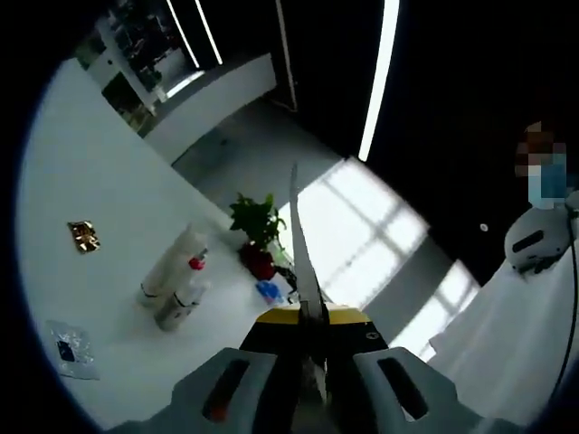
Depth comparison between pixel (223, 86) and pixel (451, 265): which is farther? pixel (451, 265)
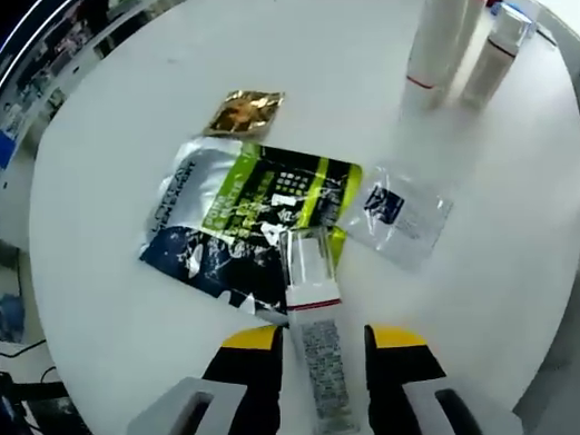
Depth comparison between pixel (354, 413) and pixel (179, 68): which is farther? pixel (179, 68)
